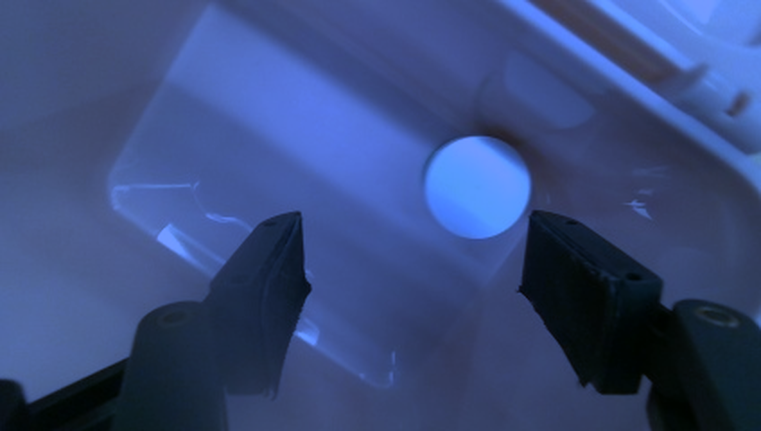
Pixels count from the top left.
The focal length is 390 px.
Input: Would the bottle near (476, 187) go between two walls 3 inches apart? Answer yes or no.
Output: Yes
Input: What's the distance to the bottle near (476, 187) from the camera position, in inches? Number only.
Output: 5.9
